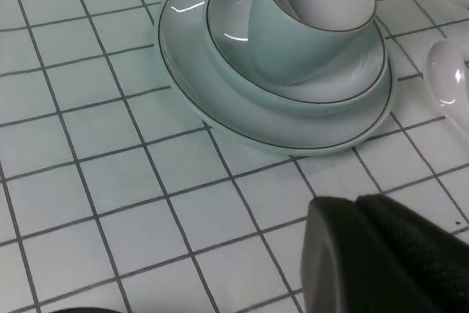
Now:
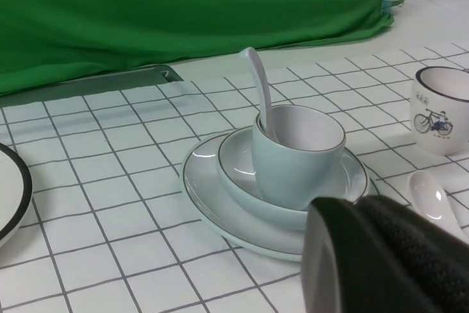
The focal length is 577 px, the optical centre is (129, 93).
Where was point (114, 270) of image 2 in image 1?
[65, 152]
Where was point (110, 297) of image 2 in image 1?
[58, 188]
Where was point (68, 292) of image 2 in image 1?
[7, 180]
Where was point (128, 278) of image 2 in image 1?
[81, 163]
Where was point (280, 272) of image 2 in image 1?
[260, 160]
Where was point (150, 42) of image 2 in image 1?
out of view
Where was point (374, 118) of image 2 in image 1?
out of view
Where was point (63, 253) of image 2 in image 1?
[3, 126]
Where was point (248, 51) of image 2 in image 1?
out of view
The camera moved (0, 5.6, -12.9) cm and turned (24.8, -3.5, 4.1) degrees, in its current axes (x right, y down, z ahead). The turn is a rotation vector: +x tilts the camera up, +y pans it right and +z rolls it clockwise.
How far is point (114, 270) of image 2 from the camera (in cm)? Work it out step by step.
Match in image 1: (65, 152)
Lens distortion: small
Without the rotation = (65, 152) rotated by (-24.8, 3.5, -4.1) degrees = (109, 438)
Disparity in y = 438 - 270 = 168 px
Pixels from centre = 438 - 93 = 345 px
Depth = (focal length * move down - pixels from centre * move ahead) / disparity = (577 * 5.6 - 345 * (-12.9)) / 168 = (3231.2 - (-4450.5)) / 168 = 7681.7 / 168 = 45.7 cm
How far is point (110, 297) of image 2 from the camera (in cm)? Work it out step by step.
Match in image 1: (58, 188)
Lens distortion: small
Without the rotation = (58, 188) rotated by (-24.8, 3.5, -4.1) degrees = (102, 488)
Disparity in y = 488 - 297 = 191 px
Pixels from centre = 488 - 93 = 395 px
Depth = (focal length * move down - pixels from centre * move ahead) / disparity = (577 * 5.6 - 395 * (-12.9)) / 191 = (3231.2 - (-5095.5)) / 191 = 8326.7 / 191 = 43.6 cm
